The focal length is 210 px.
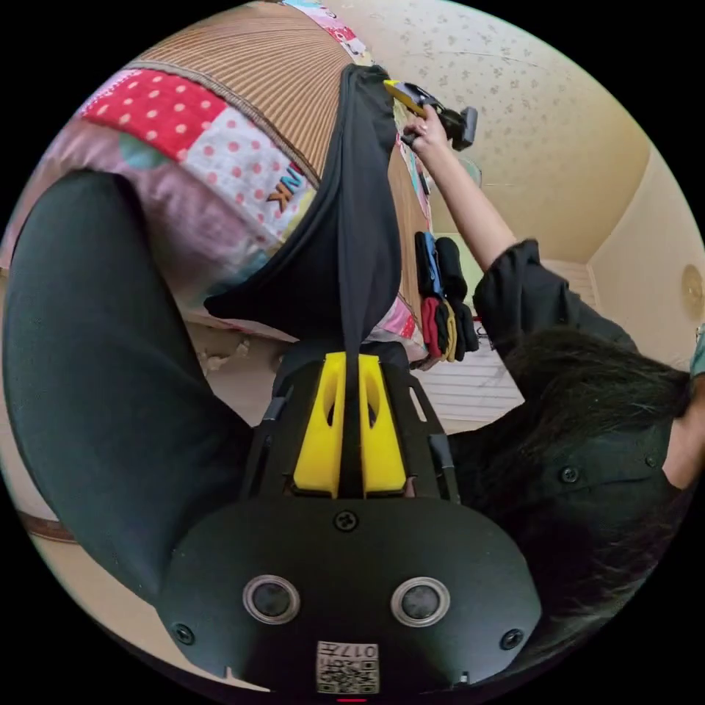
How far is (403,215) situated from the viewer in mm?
571

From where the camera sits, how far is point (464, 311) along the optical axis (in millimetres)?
770

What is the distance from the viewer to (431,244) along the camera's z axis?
28.07 inches

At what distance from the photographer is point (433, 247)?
727 mm

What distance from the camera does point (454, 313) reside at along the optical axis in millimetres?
777

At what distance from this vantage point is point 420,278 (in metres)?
0.719

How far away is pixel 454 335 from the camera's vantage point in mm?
754

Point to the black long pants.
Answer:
(352, 241)
